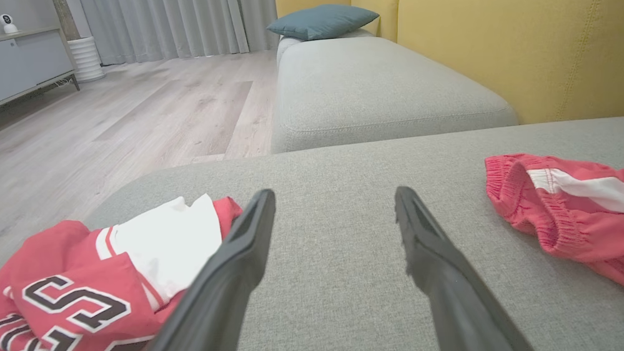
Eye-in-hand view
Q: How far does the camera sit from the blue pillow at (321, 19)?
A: 161.9cm
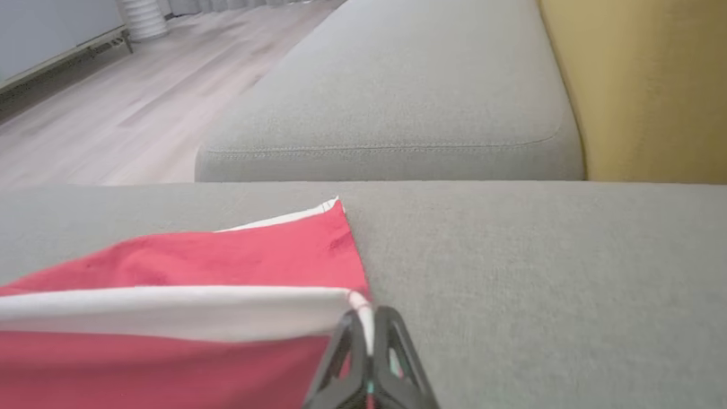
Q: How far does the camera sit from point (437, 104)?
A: 63.7cm
